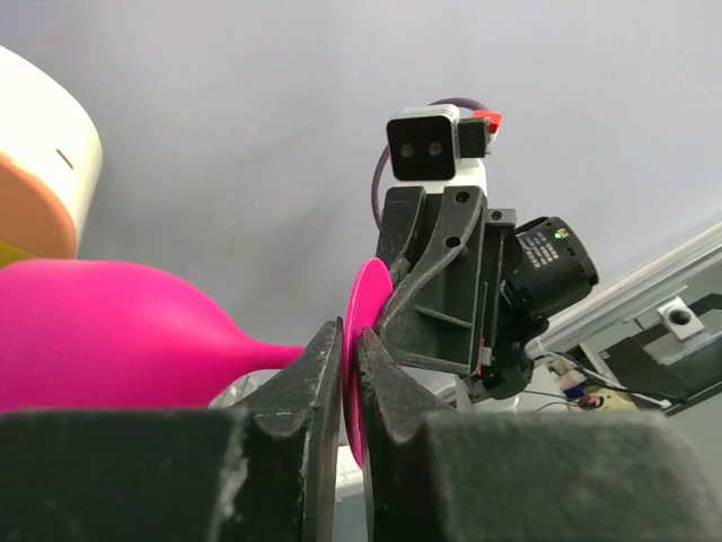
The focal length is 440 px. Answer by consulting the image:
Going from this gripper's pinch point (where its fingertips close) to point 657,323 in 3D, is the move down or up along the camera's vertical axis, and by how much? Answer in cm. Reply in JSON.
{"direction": "down", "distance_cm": 5.7}

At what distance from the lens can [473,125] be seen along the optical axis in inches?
10.23

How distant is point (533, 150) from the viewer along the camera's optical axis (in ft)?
1.873

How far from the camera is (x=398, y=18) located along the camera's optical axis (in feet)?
1.654

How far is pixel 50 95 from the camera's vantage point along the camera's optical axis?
43.5cm

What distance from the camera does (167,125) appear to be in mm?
583

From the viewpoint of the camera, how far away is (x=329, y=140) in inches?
22.77

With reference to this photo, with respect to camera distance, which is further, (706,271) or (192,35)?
(706,271)

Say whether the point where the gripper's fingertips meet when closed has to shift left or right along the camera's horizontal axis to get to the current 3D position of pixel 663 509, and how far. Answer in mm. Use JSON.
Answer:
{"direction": "right", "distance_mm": 23}

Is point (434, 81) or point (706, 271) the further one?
point (706, 271)

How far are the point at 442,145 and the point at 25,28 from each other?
0.582m

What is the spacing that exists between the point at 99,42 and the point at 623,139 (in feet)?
2.197

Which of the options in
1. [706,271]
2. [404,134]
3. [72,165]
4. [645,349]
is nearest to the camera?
[404,134]

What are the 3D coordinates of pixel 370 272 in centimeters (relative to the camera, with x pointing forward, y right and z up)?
(15.8, 0.6, 0.0)

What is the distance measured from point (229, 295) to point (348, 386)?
2.006 feet

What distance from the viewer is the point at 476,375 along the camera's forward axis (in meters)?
0.368

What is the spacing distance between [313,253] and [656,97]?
48.6 centimetres

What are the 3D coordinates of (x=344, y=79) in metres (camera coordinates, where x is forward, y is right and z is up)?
(0.540, -0.010, 0.238)

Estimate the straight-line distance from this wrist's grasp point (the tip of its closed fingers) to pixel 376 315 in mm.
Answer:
23

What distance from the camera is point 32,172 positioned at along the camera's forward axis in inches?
14.24

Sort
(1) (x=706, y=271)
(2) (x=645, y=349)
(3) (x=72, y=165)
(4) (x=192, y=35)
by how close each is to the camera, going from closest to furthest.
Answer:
(3) (x=72, y=165)
(4) (x=192, y=35)
(1) (x=706, y=271)
(2) (x=645, y=349)

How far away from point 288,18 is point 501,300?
1.348ft

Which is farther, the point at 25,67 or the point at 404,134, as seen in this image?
the point at 25,67

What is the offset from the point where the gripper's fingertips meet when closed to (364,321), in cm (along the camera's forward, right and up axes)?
(0.2, 0.6, 0.3)

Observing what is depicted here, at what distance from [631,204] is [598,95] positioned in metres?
0.162

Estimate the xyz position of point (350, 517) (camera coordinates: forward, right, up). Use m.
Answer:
(0.795, -0.005, -0.441)

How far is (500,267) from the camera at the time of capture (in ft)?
0.817
